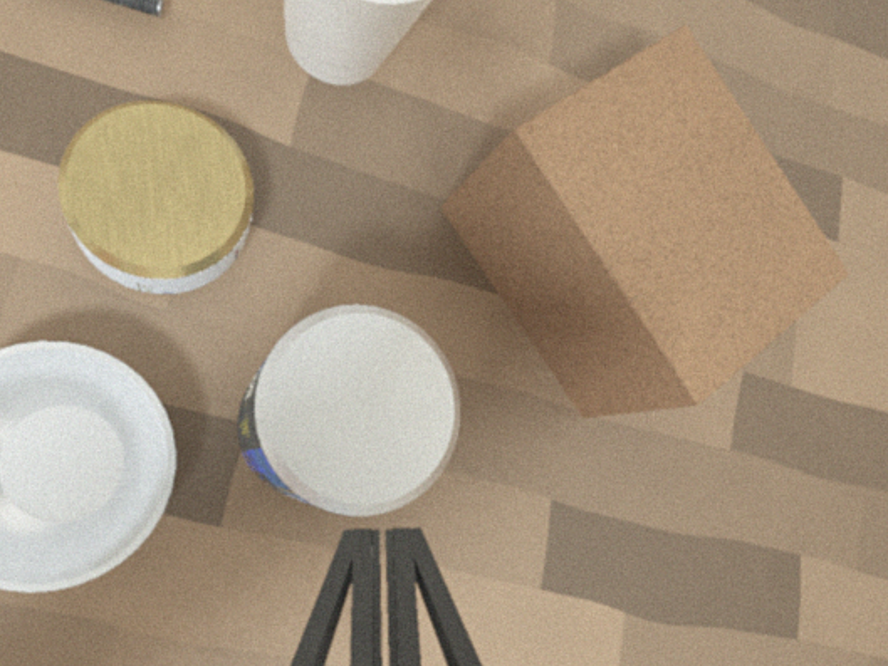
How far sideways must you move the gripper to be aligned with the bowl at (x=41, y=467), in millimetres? Left: 149mm.
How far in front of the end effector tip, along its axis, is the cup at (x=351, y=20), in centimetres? About 25.2cm.
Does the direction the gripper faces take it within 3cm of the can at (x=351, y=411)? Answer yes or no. No.
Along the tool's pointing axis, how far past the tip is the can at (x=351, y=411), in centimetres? About 9.6cm.
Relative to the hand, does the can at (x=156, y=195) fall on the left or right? Left.
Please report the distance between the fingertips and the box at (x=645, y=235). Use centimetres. About 22.7cm.
